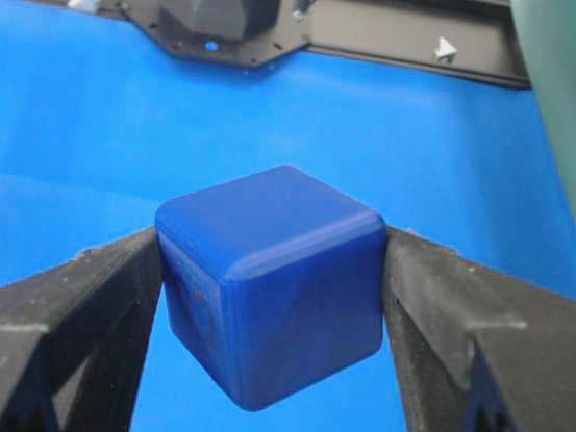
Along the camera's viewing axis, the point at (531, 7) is 80 cm out.
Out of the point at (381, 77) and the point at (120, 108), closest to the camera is the point at (120, 108).
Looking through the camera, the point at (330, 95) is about 68 cm away.
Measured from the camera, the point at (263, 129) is 63 cm away.
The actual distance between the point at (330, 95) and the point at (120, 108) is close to 21 cm.
